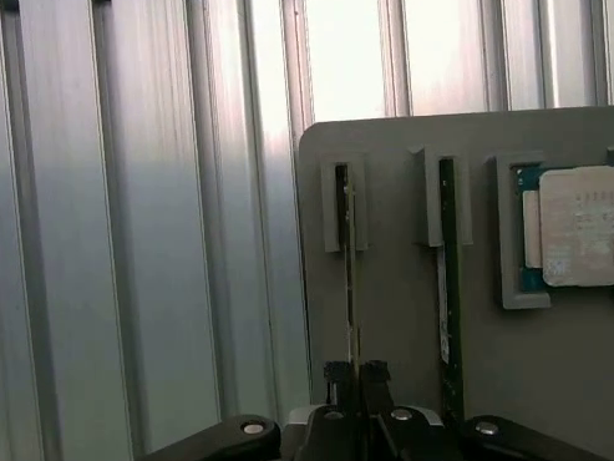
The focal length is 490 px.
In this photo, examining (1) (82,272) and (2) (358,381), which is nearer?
(2) (358,381)

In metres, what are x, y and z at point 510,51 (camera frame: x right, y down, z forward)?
(0.082, -0.072, 0.193)

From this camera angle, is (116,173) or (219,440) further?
(116,173)

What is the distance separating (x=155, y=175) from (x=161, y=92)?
3.4cm

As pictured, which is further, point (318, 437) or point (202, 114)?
point (202, 114)

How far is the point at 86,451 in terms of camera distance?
212 mm

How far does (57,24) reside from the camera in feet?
0.681

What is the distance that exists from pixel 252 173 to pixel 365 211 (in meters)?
0.051

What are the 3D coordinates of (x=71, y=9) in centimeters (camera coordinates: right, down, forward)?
(-9.9, -9.3, 20.7)

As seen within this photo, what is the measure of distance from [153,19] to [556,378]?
0.715 ft

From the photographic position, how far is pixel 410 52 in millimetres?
197

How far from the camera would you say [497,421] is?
0.333 feet

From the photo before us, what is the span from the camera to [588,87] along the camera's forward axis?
0.626ft

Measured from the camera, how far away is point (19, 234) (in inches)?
8.31

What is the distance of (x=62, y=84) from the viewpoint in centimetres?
20.8

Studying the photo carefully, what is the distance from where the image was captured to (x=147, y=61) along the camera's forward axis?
206 mm

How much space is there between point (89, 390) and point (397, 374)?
0.131m

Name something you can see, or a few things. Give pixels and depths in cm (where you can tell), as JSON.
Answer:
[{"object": "ram", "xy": [354, 258]}, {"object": "square processor chip", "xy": [598, 228], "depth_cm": 17.2}, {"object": "grey fixture", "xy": [399, 295], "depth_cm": 19.0}]
